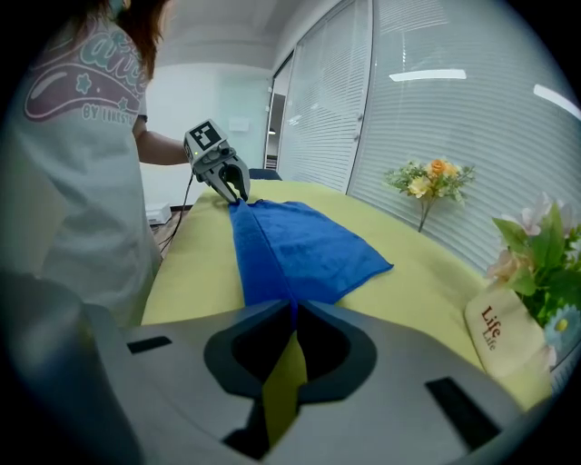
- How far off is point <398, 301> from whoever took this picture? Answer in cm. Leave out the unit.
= 12.7
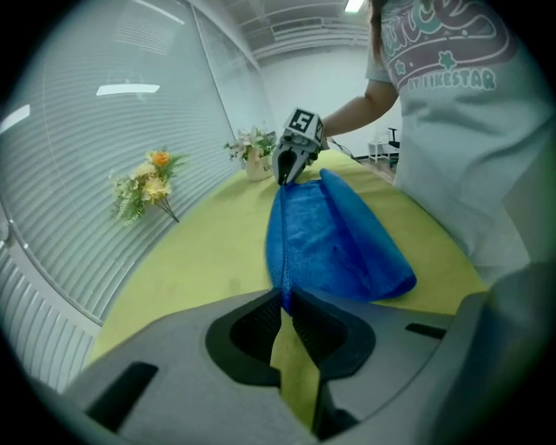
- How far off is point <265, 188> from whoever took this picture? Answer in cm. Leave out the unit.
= 38.7
